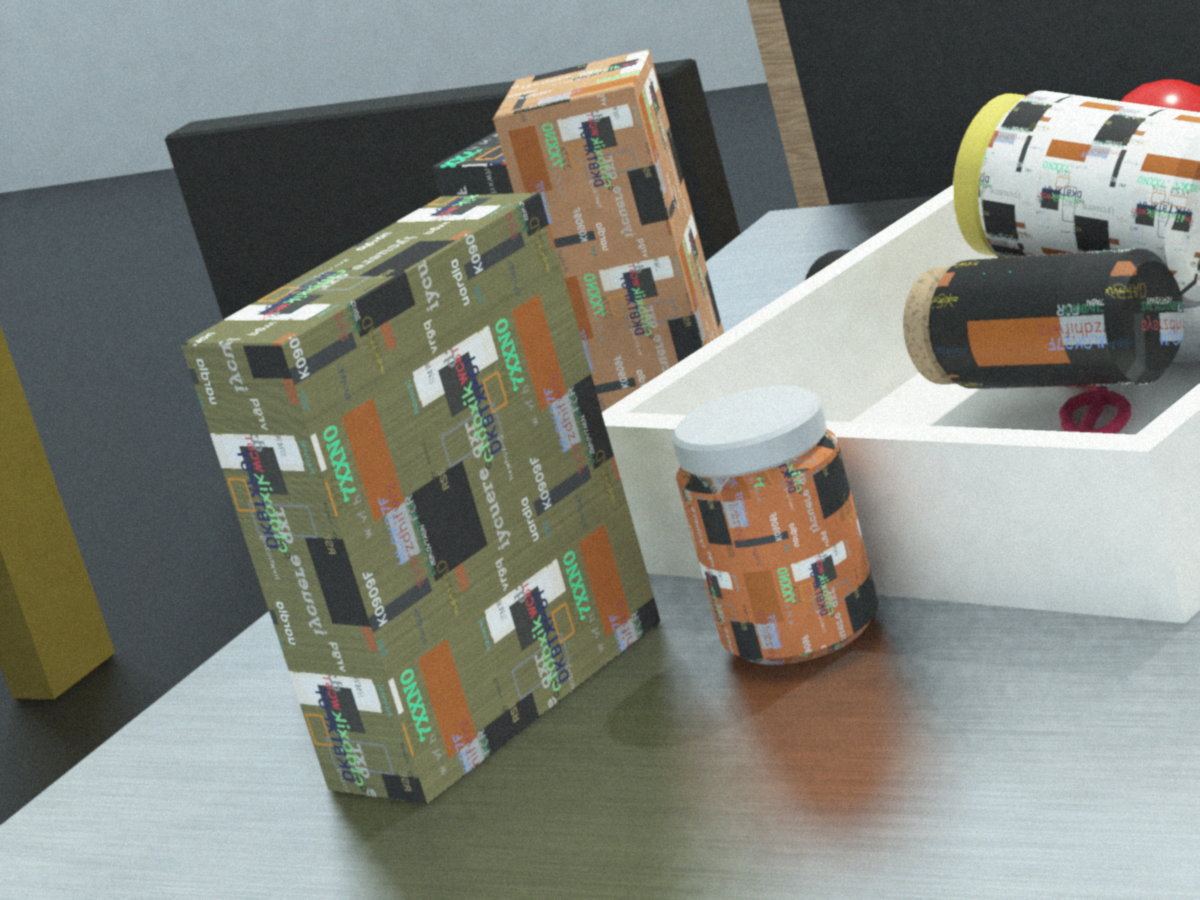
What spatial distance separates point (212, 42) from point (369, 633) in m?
4.29

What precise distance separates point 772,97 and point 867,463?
1.65 m

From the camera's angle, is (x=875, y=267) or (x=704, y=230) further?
(x=704, y=230)

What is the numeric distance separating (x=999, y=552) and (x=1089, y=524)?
0.05 metres

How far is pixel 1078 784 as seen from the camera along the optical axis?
107.8cm

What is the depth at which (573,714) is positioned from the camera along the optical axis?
4.098 ft

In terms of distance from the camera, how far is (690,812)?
1138mm

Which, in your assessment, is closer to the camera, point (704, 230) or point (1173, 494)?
point (1173, 494)

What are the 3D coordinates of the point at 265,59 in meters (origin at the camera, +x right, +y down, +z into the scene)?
(-0.599, -0.699, 5.319)

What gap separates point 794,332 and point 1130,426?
0.563 feet

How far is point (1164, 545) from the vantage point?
116.7cm

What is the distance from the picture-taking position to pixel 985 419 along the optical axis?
4.700 feet

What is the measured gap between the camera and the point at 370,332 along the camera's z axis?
117.4 centimetres

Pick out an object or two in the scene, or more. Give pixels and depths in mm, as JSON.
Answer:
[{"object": "box", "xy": [614, 215], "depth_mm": 1432}]

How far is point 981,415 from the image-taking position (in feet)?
4.72

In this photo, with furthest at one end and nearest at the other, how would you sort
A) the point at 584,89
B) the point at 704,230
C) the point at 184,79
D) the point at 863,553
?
the point at 184,79, the point at 704,230, the point at 584,89, the point at 863,553

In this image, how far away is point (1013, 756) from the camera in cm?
111.1

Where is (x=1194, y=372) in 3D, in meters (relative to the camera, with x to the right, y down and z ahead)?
(0.284, -0.037, 1.418)
